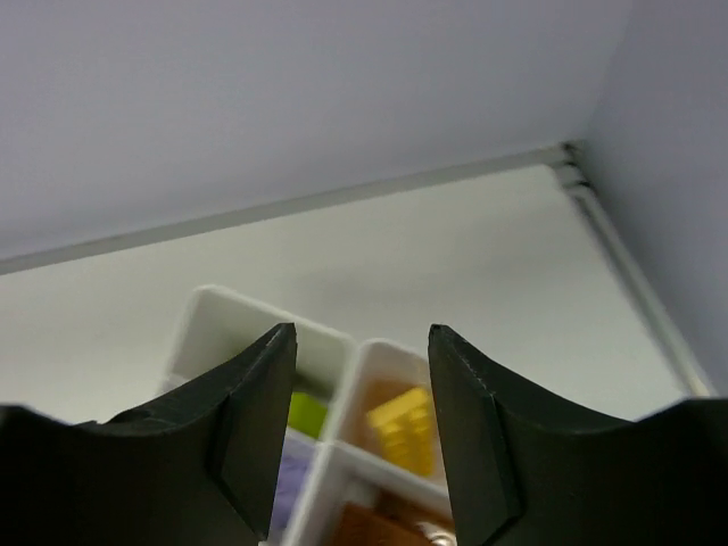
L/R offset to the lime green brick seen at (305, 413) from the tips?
Left by 33mm
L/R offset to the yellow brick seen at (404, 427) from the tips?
Right by 22mm
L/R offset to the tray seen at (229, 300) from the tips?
Left by 68mm
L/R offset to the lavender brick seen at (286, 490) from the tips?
Left by 43mm
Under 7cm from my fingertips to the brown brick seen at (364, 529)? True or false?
False
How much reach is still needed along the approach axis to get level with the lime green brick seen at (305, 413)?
30mm
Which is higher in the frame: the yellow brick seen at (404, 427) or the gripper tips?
The gripper tips
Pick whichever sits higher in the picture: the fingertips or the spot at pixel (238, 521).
The fingertips
